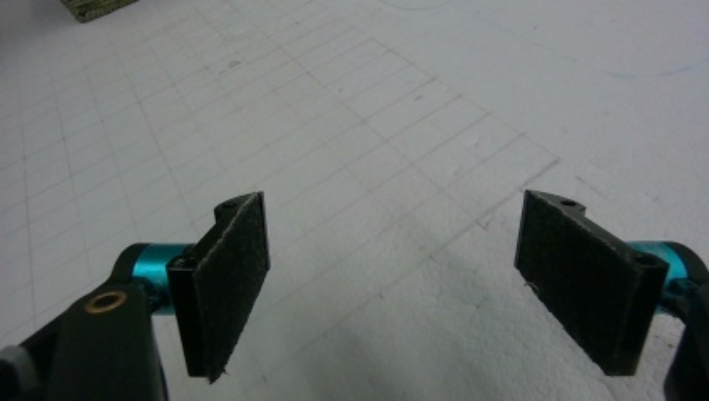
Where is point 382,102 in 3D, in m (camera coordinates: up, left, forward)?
(0.051, -0.015, 0.191)

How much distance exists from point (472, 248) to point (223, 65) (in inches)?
7.76

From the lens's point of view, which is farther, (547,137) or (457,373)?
(547,137)

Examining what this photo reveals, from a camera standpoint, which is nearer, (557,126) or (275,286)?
(275,286)

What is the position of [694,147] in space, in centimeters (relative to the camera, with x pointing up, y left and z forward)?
(2.1, -13.6, 14.5)

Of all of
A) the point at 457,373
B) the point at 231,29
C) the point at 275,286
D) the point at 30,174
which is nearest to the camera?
the point at 457,373

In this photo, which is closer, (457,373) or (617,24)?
(457,373)

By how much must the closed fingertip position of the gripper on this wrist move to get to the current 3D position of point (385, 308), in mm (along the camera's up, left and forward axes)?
(-31, -2, 14)

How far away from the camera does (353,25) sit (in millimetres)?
241

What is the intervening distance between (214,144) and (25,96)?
0.179 m

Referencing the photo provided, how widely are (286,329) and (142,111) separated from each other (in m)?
0.175

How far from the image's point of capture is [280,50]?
23.8 centimetres

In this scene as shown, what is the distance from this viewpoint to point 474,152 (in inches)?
6.35

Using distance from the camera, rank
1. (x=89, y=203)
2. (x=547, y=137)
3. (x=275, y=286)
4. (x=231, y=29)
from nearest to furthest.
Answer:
(x=275, y=286), (x=547, y=137), (x=89, y=203), (x=231, y=29)

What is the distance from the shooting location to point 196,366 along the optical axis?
0.068m

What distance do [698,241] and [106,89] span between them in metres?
0.324

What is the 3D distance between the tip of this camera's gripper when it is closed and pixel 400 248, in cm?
3.1

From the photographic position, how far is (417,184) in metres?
0.156

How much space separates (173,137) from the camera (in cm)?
20.3

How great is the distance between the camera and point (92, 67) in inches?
10.55

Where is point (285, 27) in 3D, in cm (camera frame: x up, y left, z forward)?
(12.2, 4.9, 25.5)

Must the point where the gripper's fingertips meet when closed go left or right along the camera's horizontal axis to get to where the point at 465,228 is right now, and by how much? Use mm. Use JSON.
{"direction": "right", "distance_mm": 34}

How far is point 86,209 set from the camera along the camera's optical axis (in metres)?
0.181

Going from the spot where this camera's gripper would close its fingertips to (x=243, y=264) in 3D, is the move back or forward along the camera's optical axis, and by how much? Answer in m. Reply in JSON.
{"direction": "back", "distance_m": 0.025}

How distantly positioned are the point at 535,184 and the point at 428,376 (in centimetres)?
8.6

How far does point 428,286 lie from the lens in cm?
12.9

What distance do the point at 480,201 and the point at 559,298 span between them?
0.066 metres
